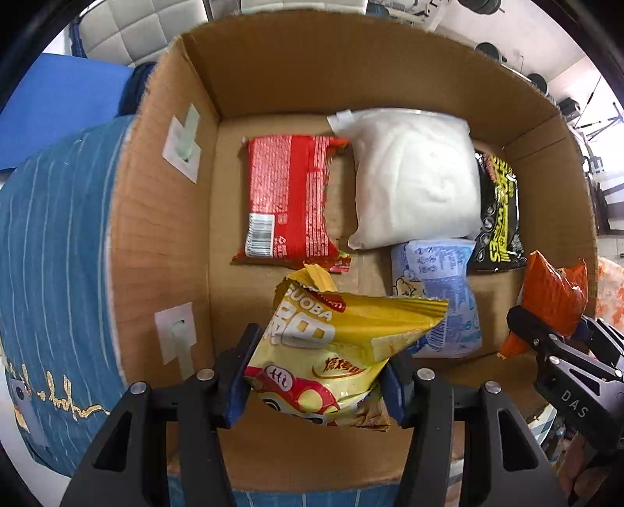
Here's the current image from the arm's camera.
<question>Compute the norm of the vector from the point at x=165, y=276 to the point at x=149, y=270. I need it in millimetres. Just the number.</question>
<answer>18</answer>
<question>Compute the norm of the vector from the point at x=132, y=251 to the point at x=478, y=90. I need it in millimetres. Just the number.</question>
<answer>296</answer>
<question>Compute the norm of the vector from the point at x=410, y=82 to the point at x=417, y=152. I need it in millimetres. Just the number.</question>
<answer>74</answer>
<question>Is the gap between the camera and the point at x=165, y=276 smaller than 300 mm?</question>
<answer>Yes.</answer>
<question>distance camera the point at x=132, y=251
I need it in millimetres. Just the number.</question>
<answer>95</answer>
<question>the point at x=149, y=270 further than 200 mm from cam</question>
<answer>No.</answer>
